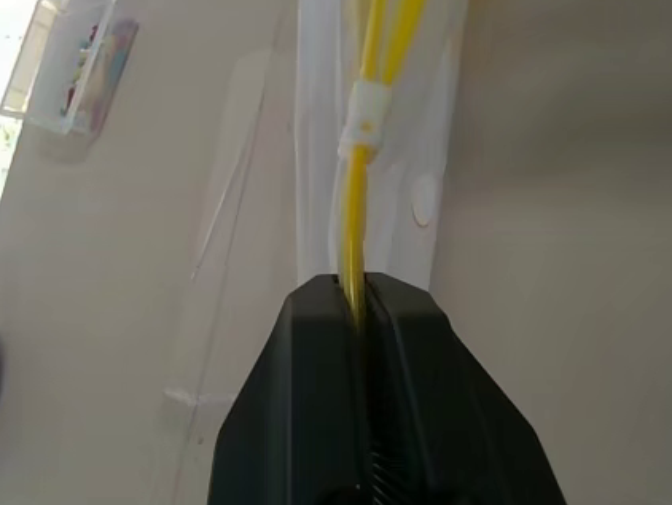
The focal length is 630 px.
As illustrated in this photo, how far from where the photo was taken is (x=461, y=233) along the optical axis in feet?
0.581

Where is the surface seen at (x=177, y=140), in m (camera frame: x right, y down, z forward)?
(-0.080, -0.056, 0.313)

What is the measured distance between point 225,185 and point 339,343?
0.204 m

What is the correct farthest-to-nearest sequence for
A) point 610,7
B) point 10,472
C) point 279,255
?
point 10,472
point 279,255
point 610,7

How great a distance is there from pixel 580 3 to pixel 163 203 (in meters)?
0.209

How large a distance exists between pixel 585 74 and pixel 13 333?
1.297 ft

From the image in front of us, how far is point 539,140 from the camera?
16.7 cm

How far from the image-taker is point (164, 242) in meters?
0.294

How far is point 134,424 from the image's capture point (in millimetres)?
274

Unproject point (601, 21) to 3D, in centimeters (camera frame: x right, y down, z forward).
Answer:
(6.7, -5.9, 16.2)

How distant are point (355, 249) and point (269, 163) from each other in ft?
0.530

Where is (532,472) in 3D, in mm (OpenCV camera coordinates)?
(19, 22, 64)

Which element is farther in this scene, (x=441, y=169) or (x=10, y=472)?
(x=10, y=472)

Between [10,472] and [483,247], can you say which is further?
[10,472]

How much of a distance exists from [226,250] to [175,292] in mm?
38

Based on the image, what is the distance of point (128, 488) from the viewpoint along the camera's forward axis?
26.4cm

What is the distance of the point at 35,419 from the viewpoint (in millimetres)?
354

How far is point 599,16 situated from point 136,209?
24.4cm

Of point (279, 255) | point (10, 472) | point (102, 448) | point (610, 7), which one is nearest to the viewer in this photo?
point (610, 7)

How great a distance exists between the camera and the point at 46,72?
0.429 meters

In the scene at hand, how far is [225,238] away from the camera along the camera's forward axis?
257 mm

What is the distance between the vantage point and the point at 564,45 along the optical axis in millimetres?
168

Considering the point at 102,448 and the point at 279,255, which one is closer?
the point at 279,255
